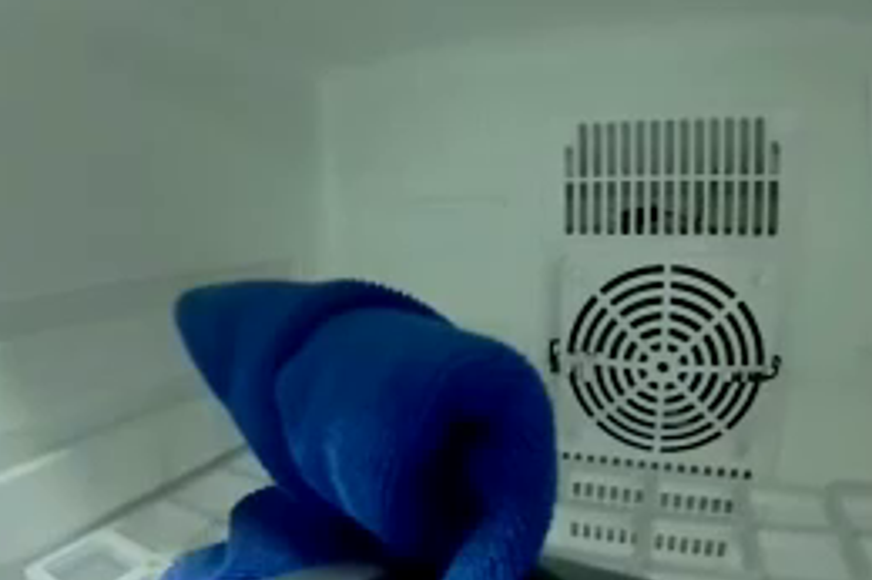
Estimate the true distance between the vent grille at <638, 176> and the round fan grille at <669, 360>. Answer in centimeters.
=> ~7.6 cm
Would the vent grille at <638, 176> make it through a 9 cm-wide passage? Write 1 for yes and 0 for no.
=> 1
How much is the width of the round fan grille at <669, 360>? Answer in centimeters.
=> Close to 7.9 cm.
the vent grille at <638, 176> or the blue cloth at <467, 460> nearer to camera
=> The blue cloth.
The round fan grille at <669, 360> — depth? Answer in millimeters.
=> Approximately 195 mm.
